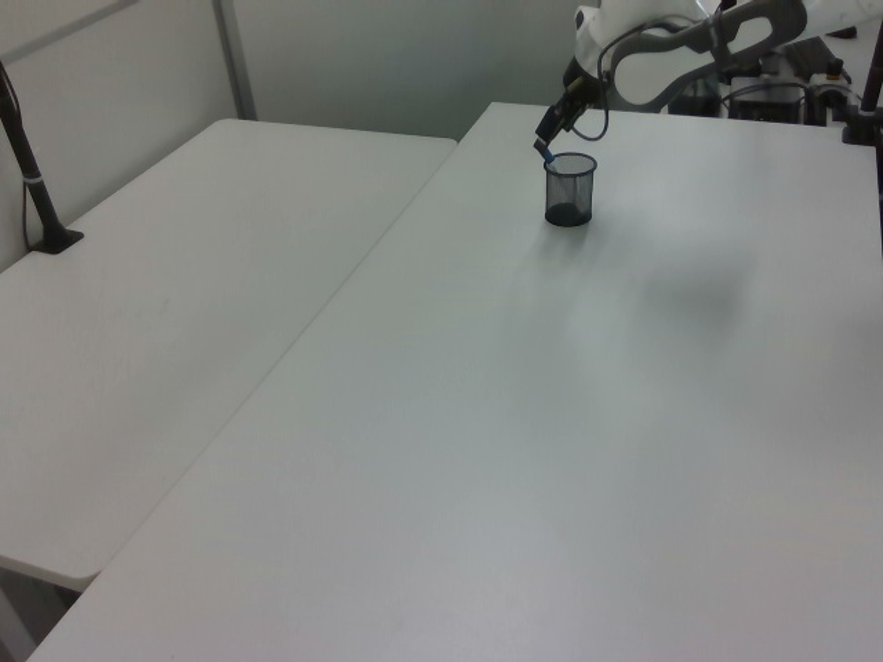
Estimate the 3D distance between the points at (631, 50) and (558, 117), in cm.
21.2
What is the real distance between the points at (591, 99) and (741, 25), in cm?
31.2
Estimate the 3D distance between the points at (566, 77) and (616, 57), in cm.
17.5
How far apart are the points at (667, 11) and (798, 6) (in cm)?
21.0
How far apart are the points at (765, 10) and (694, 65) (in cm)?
10.3
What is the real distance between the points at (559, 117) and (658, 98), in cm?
21.5
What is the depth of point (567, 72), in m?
1.278
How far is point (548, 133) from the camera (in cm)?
132.4
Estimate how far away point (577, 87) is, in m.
1.267
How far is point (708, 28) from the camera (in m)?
1.017
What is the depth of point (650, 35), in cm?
109.1
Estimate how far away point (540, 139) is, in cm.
135.4
